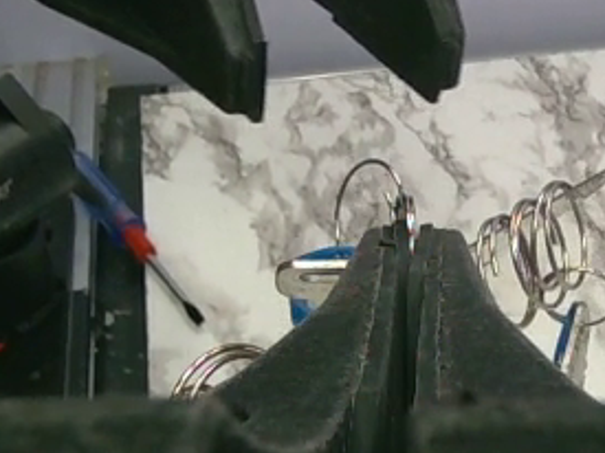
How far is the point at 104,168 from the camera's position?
677 millimetres

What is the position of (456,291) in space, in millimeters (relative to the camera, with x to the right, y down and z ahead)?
(20, 8, 109)

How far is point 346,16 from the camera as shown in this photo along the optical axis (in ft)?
0.627

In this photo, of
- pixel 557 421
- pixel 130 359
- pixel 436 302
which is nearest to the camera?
pixel 557 421

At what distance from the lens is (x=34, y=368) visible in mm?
520

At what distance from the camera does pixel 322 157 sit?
66.6 centimetres

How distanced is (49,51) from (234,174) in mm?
234

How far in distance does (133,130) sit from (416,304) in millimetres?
618

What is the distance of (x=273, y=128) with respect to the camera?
69.7 cm

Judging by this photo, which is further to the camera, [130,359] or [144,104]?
[144,104]

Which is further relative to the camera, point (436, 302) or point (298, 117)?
point (298, 117)

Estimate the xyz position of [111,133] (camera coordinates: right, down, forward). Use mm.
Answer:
(-148, -75, 711)

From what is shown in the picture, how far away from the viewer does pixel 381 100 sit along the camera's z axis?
0.722 m

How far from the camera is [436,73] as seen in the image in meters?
0.166

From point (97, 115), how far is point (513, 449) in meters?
0.725

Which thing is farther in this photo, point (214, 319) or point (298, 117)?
point (298, 117)

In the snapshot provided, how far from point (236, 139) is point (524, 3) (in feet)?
1.052

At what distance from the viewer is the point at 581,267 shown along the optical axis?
1.761ft

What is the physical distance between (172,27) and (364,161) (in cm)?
50.1

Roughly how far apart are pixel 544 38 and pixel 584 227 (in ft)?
1.008

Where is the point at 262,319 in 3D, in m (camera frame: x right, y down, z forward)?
(-0.022, 0.056, 0.547)

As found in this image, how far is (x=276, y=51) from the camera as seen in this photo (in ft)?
2.591

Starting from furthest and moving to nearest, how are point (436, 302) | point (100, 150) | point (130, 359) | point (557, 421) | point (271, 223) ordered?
point (100, 150) > point (271, 223) > point (130, 359) > point (436, 302) > point (557, 421)
